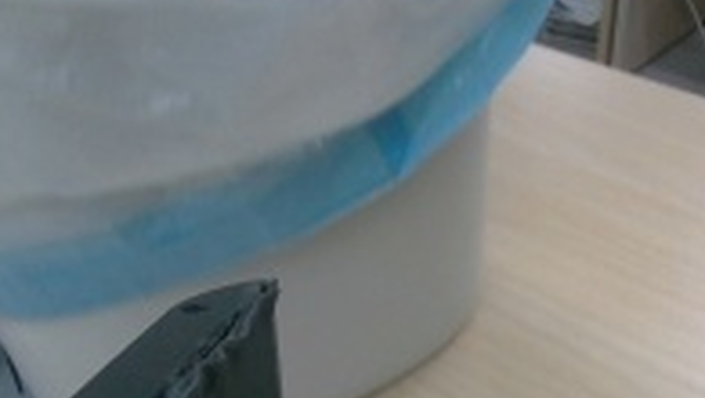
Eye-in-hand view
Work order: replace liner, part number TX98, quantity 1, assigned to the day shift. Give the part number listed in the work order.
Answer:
The part number listed is TX98.
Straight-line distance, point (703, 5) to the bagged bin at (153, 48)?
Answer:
78.4 in
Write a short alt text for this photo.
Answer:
A close-up of a pale container with a blue band and plastic liner on a light wooden surface.
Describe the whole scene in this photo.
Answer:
A pale, rounded container stands on a light wood-grain surface, with translucent plastic and a blue band around its upper part. A dark, rough-edged gripper finger pokes in from the bottom of the frame. The image is a little blurry, and some cluttered items are partly visible in the top right corner.
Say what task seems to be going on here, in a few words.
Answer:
Possibly reaching toward a lined container
